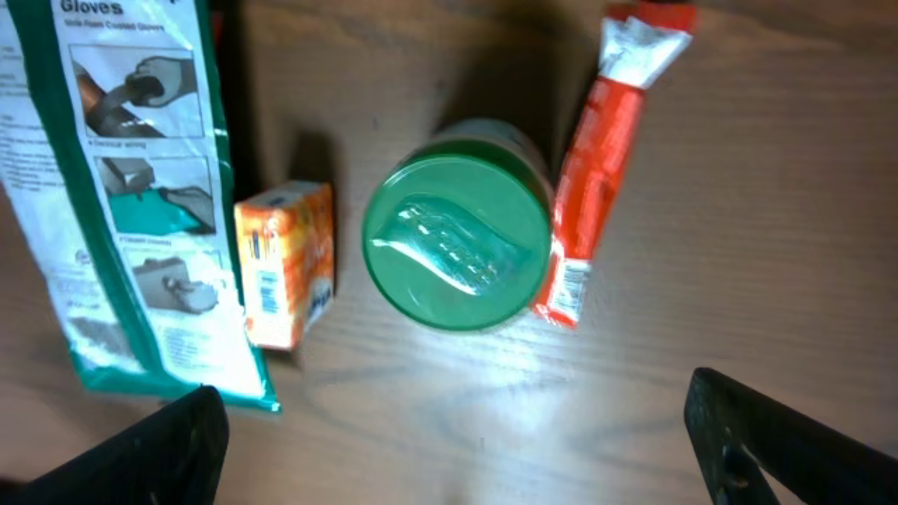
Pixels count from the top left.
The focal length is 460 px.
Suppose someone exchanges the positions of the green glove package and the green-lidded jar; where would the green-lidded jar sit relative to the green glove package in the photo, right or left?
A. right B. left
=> B.
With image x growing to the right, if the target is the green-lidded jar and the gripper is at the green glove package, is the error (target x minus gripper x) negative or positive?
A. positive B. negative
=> A.
